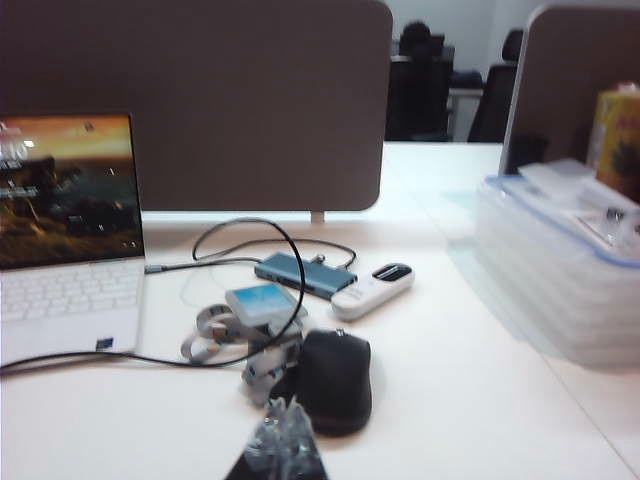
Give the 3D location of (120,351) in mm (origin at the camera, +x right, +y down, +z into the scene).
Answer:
(-189, 104, 421)

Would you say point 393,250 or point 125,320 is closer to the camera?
point 125,320

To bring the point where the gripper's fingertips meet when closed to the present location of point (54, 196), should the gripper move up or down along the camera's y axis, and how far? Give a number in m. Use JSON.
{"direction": "up", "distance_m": 0.090}

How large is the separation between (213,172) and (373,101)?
0.271 m

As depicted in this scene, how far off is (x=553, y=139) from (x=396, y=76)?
2.564m

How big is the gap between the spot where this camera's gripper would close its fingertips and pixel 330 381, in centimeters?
26.2

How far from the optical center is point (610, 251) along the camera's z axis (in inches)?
15.12

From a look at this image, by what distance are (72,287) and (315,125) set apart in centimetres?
39.8

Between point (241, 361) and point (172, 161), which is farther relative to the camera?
point (172, 161)

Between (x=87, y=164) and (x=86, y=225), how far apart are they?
79 millimetres

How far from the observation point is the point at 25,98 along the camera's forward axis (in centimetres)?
65.8

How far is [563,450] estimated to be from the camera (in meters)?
0.332

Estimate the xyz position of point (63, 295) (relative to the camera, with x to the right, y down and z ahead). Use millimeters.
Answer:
(-293, 64, 510)

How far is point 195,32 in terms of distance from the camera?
0.639 meters

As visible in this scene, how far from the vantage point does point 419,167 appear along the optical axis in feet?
3.820

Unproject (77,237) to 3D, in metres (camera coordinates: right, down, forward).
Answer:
(-0.317, -0.001, 0.585)

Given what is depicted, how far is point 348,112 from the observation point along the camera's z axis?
693 millimetres

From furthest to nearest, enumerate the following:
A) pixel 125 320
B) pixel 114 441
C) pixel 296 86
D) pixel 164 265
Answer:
pixel 296 86, pixel 164 265, pixel 125 320, pixel 114 441

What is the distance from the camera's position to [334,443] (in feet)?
1.096

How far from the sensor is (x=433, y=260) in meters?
0.636

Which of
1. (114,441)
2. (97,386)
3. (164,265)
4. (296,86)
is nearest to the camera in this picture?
(114,441)

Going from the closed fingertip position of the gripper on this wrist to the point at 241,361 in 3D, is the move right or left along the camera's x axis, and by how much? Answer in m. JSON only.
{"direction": "left", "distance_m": 0.069}

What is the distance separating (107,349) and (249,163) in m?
0.375

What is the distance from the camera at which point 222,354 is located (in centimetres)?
43.0

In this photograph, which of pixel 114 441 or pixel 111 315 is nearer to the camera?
pixel 114 441

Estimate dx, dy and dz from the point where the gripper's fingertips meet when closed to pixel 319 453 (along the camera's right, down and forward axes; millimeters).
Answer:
(4, 116, 230)

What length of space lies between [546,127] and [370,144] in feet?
0.905
